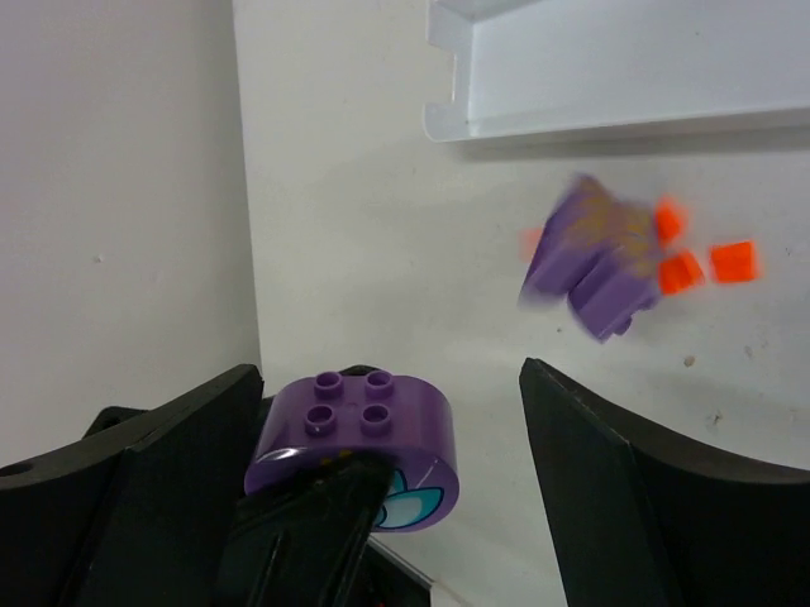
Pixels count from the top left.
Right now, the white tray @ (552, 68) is 8 inches from the gripper tips.
